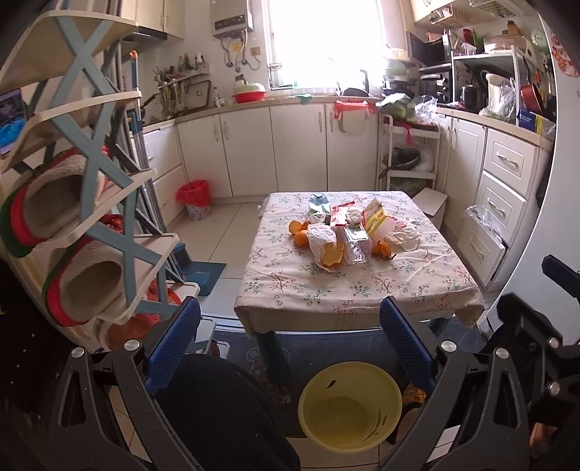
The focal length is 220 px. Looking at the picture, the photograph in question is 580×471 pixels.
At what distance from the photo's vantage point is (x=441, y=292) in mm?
348

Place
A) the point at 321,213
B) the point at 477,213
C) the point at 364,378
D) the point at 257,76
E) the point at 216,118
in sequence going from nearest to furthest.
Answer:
1. the point at 364,378
2. the point at 321,213
3. the point at 477,213
4. the point at 216,118
5. the point at 257,76

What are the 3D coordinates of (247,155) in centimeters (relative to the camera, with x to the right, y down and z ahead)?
(-29.4, -57.7, 152.9)

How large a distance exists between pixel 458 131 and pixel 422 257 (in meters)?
0.996

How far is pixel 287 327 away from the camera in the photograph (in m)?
0.400

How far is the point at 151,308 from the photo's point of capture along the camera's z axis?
0.350 m

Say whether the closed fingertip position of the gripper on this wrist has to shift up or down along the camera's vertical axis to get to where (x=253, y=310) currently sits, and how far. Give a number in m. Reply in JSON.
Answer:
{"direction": "down", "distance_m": 0.100}

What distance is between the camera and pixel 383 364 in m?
0.624

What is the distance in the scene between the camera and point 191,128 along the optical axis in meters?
1.419

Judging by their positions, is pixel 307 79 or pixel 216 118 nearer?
pixel 216 118

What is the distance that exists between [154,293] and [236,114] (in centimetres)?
133.2

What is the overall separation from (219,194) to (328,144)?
3.020 feet

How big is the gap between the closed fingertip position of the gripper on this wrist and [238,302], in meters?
0.285

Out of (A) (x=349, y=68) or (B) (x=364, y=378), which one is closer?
(B) (x=364, y=378)

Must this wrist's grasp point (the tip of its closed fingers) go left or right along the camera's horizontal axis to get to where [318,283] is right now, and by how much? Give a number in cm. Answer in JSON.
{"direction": "right", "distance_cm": 5.7}

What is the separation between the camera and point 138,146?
0.603 metres

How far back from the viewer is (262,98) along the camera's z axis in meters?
1.446

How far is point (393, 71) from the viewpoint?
3.962ft

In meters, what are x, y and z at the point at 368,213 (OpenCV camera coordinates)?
(0.194, -0.054, 0.516)

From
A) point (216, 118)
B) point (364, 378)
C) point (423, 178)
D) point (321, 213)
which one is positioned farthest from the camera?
point (216, 118)

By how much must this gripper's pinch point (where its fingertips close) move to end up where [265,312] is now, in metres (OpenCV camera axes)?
(-0.040, 0.101, 0.249)

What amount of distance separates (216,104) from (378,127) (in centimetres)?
126.3

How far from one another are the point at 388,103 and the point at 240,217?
1242 millimetres

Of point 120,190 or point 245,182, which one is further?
point 245,182

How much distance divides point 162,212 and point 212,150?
58.0cm

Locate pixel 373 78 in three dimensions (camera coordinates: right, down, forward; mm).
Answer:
(745, -1375, 1487)

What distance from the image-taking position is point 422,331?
0.242ft
